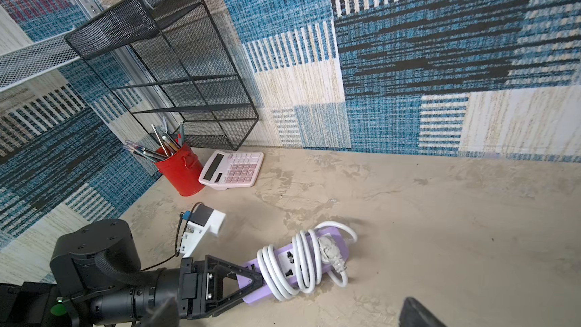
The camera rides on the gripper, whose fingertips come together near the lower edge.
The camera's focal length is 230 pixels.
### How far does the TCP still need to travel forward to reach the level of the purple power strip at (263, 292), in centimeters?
Roughly 15.4 cm.

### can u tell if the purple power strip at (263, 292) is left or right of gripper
Left, I think.

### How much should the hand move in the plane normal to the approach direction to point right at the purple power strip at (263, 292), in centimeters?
Go 3.8 cm to the left and 17.4 cm down.

